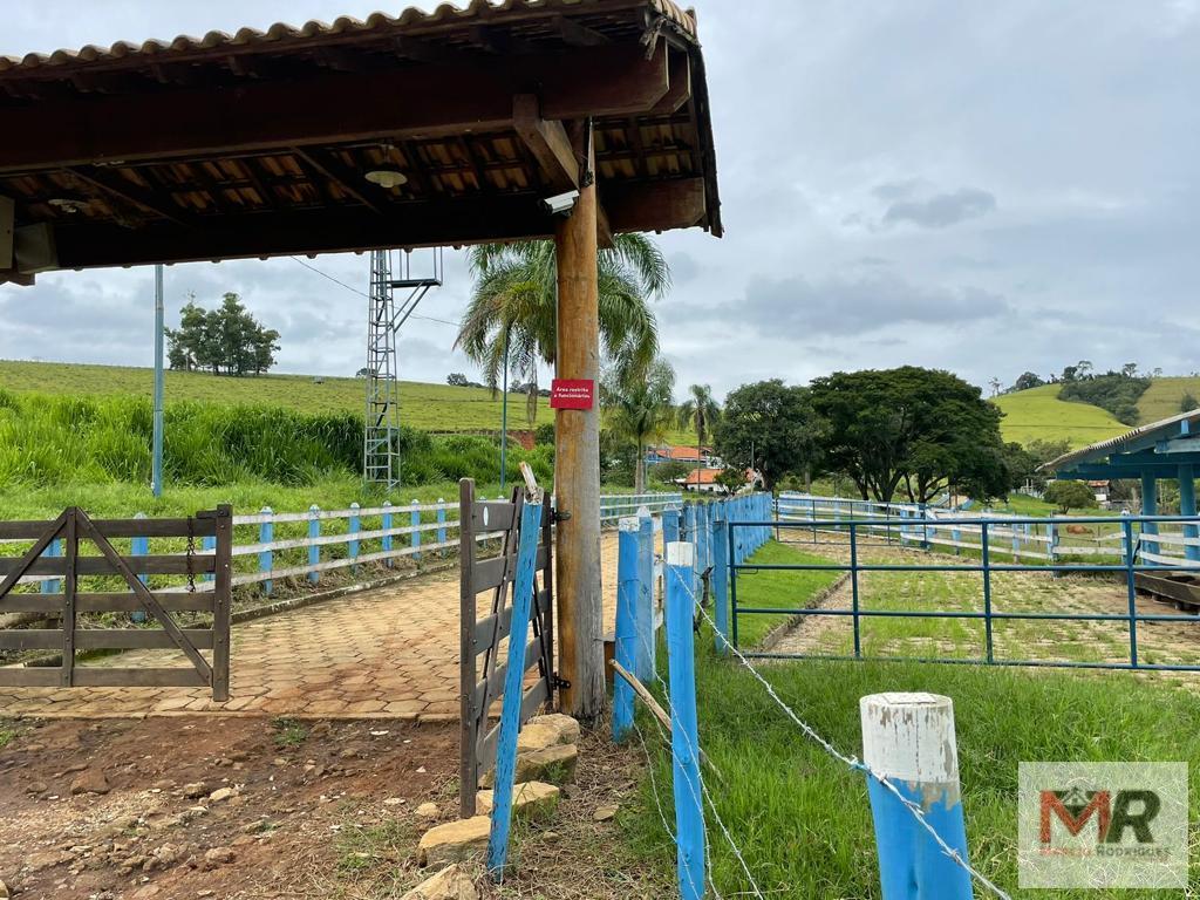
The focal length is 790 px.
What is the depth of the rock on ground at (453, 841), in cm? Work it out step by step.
Edges: (416, 851), (490, 833)
Real size ≈ 31.2 cm
Size in pixels = sqrt((490 - 416)^2 + (851 - 833)^2) = 76 px
Distance = focal length * real size / size in pixels = 790 * 31.2 / 76 = 324.3 cm
